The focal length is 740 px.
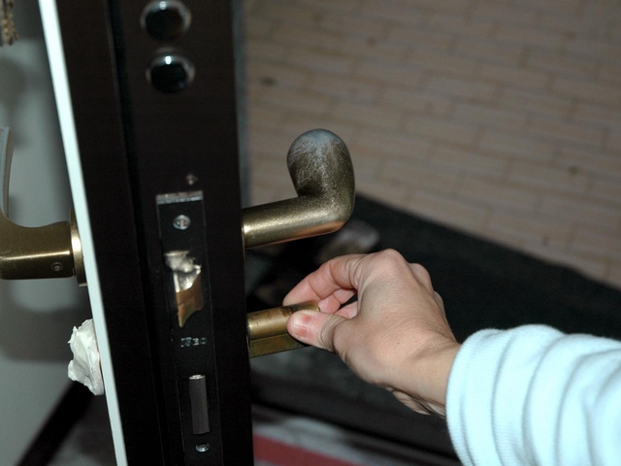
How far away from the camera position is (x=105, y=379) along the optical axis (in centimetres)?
47

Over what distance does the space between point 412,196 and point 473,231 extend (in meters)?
0.19

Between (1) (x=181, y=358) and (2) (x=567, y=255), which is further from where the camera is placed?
(2) (x=567, y=255)

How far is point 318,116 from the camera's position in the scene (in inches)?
84.0

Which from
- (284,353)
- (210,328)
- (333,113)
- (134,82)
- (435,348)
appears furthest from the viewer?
(333,113)

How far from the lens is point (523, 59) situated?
2352 millimetres

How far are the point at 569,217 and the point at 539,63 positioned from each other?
66cm

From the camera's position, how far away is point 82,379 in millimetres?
540

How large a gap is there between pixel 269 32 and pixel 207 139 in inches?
83.7

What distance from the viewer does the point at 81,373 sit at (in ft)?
1.76

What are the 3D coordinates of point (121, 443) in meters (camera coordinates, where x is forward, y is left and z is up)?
(0.50, 0.13, -0.14)

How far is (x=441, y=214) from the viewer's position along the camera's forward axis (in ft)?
6.24

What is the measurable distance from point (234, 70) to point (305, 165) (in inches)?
5.2

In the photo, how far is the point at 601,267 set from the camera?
1801mm

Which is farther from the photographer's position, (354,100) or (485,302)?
(354,100)

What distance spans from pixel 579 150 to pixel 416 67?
571 millimetres

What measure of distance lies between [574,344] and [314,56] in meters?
1.96

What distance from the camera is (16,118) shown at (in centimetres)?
98

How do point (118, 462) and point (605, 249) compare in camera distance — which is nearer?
point (118, 462)

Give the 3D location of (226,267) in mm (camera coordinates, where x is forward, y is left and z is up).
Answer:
(446, 51, -21)

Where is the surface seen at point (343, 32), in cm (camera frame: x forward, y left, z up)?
(245, -11, 67)

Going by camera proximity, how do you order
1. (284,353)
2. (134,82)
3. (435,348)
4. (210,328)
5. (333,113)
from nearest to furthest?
(134,82) < (210,328) < (435,348) < (284,353) < (333,113)

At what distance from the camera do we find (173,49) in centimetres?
36
